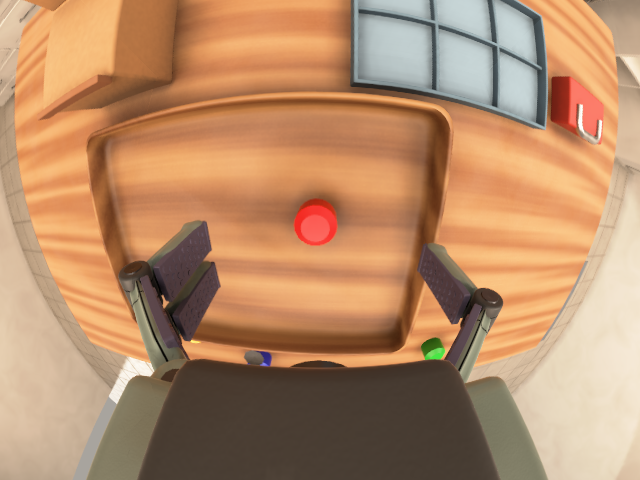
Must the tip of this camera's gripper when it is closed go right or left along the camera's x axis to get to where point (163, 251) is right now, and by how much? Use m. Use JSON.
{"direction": "left", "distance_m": 0.065}

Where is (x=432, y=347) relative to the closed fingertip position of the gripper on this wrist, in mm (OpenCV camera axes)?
(136, 119, 115)

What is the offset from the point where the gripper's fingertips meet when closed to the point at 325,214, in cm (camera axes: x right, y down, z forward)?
(0.5, -2.5, 1.7)

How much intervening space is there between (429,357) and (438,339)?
1.02 inches

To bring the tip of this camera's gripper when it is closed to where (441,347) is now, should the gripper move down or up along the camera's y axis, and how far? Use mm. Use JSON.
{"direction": "down", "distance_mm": 119}

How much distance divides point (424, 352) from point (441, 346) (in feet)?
0.07

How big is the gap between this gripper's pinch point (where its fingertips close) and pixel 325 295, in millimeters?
76

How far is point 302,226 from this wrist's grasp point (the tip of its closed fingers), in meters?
0.03

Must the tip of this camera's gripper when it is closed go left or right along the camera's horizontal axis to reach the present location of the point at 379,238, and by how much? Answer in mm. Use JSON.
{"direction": "right", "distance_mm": 46}

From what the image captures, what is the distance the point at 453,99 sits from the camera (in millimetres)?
133

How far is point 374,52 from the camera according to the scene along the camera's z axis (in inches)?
5.00

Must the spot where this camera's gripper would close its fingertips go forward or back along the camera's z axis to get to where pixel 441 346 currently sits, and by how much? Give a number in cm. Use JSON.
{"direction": "forward", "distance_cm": 11.3}

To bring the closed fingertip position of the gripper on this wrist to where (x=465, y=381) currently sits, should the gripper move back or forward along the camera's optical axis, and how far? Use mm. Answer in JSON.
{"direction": "back", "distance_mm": 77}

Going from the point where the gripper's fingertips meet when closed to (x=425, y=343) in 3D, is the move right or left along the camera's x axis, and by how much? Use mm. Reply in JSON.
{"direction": "right", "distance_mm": 132}

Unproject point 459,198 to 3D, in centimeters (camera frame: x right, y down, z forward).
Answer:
(11.9, -3.6, 18.1)

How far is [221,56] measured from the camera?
5.10 inches

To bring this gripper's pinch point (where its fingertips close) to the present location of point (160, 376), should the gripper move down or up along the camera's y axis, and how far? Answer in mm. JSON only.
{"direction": "down", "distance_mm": 21}

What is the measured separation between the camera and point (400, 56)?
0.13m

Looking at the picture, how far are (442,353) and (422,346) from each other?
0.03 m

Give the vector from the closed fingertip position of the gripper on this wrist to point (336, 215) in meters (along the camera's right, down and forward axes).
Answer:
(0.013, -0.027, 0.038)
